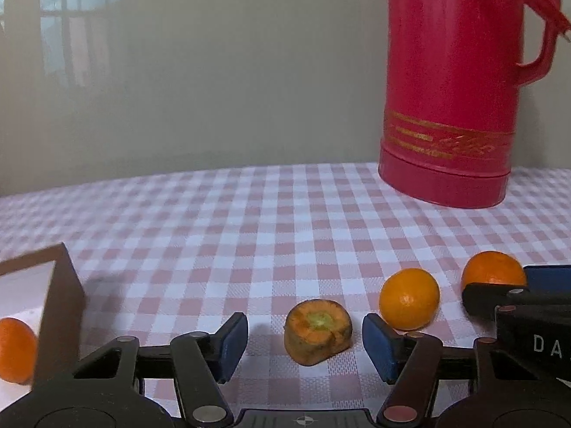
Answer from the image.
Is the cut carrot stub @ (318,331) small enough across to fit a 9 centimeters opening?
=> Yes.
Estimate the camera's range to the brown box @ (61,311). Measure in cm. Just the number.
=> 14.4
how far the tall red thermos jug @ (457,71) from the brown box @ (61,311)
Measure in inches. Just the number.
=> 13.4
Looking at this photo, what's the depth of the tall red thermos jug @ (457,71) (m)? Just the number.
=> 0.230
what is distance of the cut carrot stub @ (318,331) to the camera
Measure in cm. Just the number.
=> 14.9
